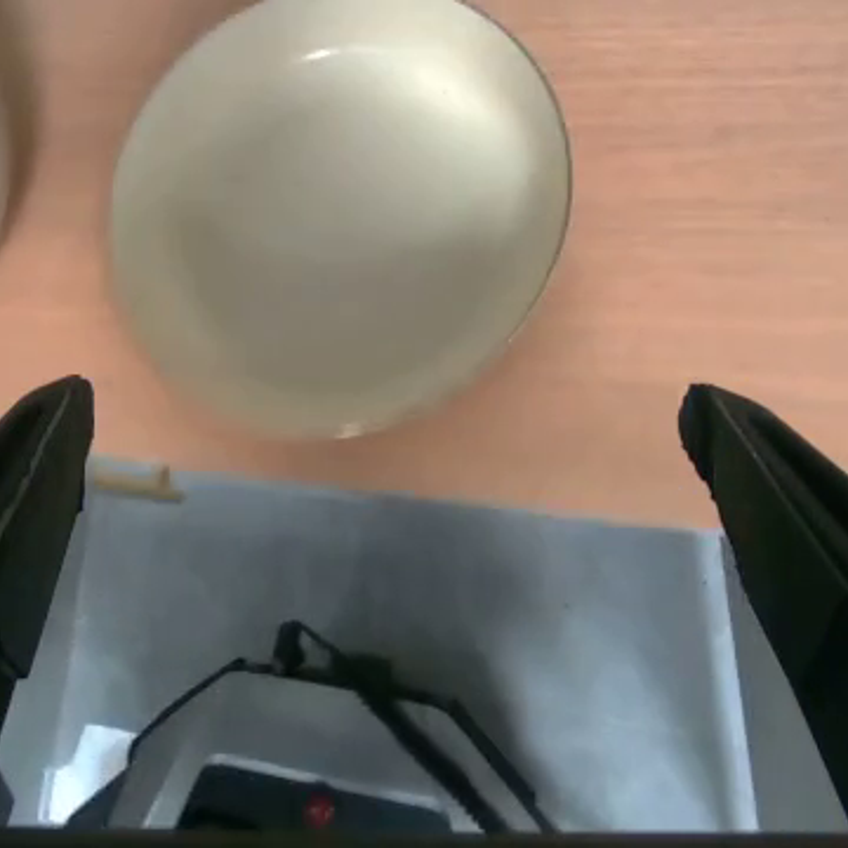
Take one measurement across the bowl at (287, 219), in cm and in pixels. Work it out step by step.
Actual span ~ 15.8 cm
Edges: (111, 219), (566, 219)
Span in the image = 566 - 111 = 455 px
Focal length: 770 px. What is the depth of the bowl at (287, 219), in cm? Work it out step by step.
Depth = focal length * actual span / span in the image = 770 * 15.8 / 455 = 26.7 cm
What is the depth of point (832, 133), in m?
0.237
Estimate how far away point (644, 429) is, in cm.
22.9
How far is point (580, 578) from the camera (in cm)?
92.6
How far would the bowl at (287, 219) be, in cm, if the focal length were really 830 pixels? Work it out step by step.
Depth = focal length * actual span / span in the image = 830 * 15.8 / 455 = 28.8 cm
